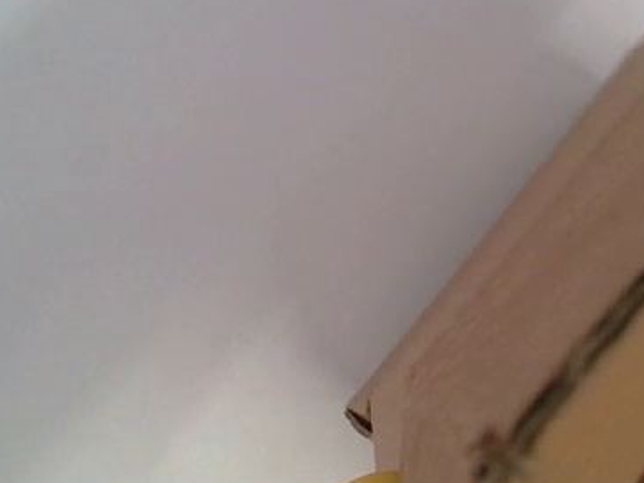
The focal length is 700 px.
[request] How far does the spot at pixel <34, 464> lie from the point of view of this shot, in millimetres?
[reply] 228 mm
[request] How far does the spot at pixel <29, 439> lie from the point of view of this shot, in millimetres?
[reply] 230 mm
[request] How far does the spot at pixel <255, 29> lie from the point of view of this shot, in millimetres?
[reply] 258 mm
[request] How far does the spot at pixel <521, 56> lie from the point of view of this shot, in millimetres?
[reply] 253 mm
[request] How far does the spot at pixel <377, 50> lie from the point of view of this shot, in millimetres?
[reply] 255 mm
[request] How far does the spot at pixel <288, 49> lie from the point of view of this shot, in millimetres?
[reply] 256 mm
